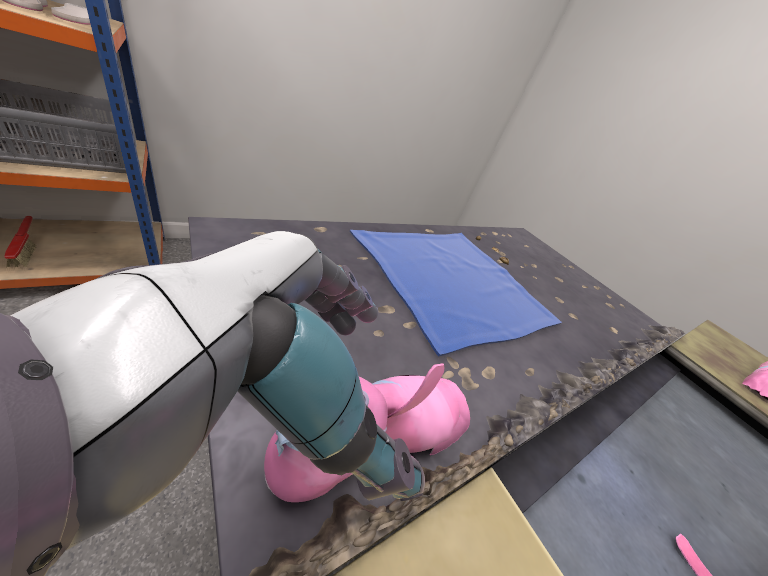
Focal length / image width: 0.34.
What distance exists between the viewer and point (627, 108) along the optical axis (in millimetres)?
1637

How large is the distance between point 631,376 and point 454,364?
1.348ft

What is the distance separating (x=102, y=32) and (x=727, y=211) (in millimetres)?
2525

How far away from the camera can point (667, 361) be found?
63.0 cm

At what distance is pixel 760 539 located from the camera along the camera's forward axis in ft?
1.192

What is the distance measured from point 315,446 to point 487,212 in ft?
8.694

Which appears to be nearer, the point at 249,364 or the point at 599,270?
the point at 249,364

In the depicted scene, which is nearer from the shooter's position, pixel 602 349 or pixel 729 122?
pixel 602 349

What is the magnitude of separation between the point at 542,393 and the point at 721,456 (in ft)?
1.138

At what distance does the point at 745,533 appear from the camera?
36.3cm

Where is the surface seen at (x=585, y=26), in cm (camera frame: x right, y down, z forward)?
(125.2, -162.5, 176.7)

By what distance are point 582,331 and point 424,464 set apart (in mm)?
467

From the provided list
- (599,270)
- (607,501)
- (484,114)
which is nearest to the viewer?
(607,501)

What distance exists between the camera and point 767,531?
376 mm

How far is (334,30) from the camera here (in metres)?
1.377

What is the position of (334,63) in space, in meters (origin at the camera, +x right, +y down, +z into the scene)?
(-0.255, -1.156, 1.465)

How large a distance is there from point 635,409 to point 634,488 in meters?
0.158

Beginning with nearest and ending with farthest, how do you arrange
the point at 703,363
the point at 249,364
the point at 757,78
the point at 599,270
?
the point at 249,364 < the point at 703,363 < the point at 757,78 < the point at 599,270

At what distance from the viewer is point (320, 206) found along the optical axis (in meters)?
1.972

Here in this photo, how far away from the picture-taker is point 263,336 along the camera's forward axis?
0.087 m

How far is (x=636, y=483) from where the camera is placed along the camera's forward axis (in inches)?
14.61

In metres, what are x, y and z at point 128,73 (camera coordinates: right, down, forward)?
(-1.044, -0.876, 1.162)
